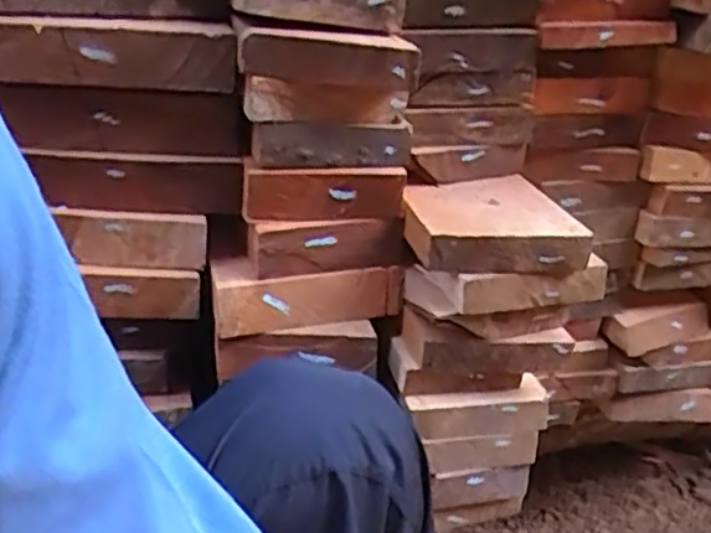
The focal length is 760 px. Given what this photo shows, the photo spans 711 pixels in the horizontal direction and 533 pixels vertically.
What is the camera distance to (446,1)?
57.6 cm

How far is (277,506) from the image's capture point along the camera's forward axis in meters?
0.346

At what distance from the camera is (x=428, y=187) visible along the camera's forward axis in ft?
2.038

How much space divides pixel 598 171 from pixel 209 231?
0.363 m

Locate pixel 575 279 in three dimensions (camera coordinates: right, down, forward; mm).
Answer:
(166, 10, 565)

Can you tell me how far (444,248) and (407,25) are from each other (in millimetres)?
179

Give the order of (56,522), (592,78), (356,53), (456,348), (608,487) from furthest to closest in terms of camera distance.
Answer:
(608,487) → (592,78) → (456,348) → (356,53) → (56,522)

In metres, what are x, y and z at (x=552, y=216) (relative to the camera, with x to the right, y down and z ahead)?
(0.152, -0.039, 0.577)

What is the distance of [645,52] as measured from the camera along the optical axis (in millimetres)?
645

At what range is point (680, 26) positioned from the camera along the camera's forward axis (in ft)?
2.054

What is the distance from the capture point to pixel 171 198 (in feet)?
1.876

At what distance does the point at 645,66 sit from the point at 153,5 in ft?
1.384

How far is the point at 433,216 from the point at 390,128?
7.6 cm

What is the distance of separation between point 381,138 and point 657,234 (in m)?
0.309

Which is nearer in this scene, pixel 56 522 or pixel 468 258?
pixel 56 522

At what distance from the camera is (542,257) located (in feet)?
1.807

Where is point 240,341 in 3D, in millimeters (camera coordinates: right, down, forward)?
(-87, 57, 580)

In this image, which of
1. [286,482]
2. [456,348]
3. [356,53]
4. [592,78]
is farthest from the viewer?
[592,78]

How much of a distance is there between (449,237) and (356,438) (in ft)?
0.717

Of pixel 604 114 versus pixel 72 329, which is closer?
pixel 72 329

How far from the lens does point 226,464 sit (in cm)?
34.9

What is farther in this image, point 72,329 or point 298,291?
point 298,291

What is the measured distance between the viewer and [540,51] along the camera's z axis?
62.3 cm
